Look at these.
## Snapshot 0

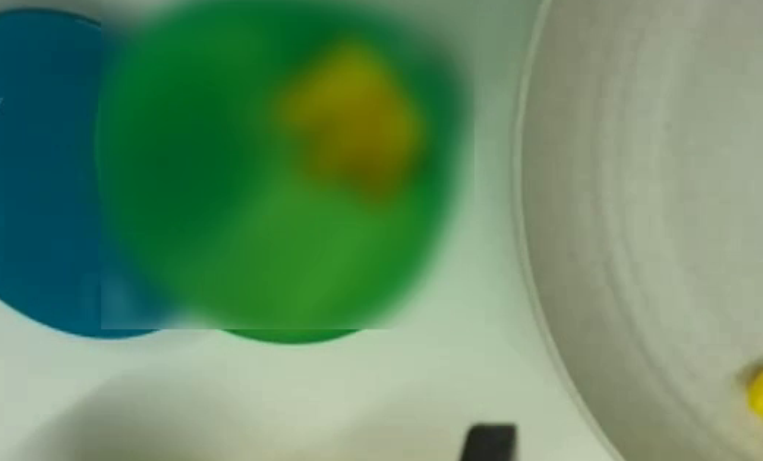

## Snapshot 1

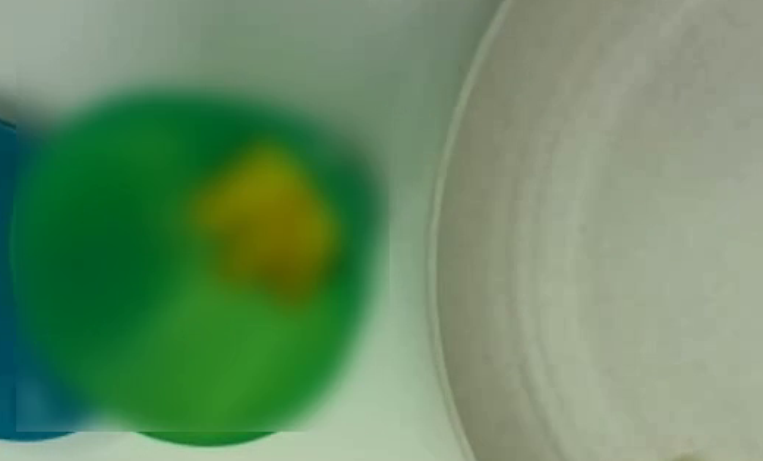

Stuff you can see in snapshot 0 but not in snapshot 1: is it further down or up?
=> down
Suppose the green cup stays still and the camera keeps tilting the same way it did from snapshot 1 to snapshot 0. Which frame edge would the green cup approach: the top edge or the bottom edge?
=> the top edge
